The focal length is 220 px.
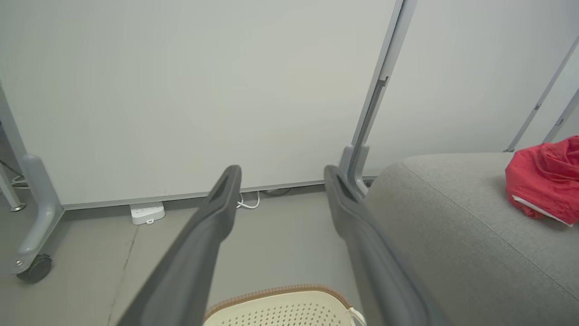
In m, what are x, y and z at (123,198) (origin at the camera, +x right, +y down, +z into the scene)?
(-0.505, 0.129, 0.651)

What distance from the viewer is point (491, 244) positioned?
36.1 cm

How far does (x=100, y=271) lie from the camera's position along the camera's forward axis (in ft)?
1.750

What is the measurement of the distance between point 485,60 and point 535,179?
27.28 inches

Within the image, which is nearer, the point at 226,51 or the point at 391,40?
the point at 226,51

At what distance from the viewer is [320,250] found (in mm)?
697

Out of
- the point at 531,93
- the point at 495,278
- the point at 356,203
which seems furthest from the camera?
the point at 531,93

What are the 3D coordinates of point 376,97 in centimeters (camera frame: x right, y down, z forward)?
(30.9, -21.3, 78.3)

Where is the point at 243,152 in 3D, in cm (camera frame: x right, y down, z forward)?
(-14.9, -1.2, 71.1)

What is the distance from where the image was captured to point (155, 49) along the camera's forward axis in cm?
49.7

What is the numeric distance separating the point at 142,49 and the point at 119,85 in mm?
106

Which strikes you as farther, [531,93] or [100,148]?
[531,93]

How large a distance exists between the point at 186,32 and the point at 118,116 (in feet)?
0.884

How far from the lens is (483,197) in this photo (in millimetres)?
428

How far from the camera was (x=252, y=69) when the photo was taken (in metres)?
0.592

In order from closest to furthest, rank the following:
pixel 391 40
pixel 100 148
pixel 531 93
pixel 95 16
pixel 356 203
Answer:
pixel 356 203 < pixel 95 16 < pixel 100 148 < pixel 391 40 < pixel 531 93

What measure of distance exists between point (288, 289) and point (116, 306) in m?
0.407

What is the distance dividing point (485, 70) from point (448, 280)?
2.968 feet

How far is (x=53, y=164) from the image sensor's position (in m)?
0.538

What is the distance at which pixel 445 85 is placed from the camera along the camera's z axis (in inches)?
33.37

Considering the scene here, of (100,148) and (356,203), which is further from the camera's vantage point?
(100,148)

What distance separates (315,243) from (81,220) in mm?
741

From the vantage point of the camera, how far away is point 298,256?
0.668m
